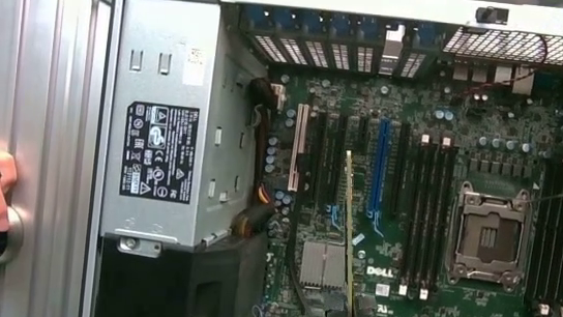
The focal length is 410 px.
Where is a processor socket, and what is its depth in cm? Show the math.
Location: (491, 224)
Edge pixels: (483, 279), (495, 197)
Size in the image = √((495 - 483)² + (279 - 197)²) = 83 px
Real size ≈ 8.1 cm
Depth = focal length × real size / size in the image = 410 × 8.1 / 83 = 40.0 cm
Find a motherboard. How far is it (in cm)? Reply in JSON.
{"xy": [472, 174], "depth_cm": 40.0}
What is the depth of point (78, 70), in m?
0.44
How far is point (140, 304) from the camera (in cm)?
27.8
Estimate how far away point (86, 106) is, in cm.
44.3
